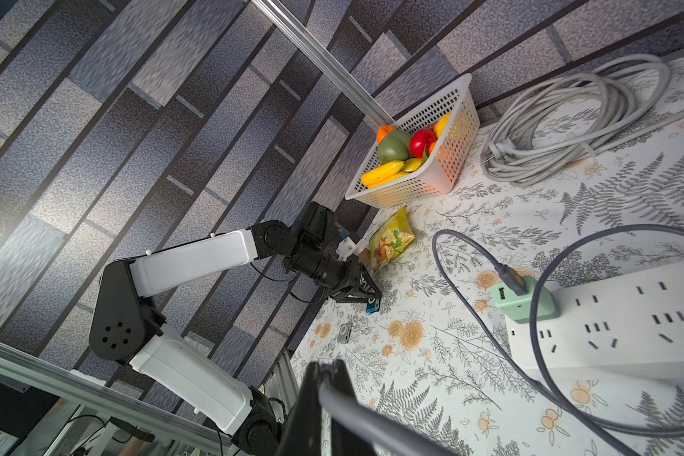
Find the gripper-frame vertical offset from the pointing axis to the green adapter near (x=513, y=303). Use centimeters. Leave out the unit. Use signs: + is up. -8.9
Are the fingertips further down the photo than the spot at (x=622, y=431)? no
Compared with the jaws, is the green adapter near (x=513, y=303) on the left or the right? right
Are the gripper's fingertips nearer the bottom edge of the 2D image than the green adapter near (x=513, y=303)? yes
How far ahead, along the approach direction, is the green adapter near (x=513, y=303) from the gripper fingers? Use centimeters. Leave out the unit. 13.9
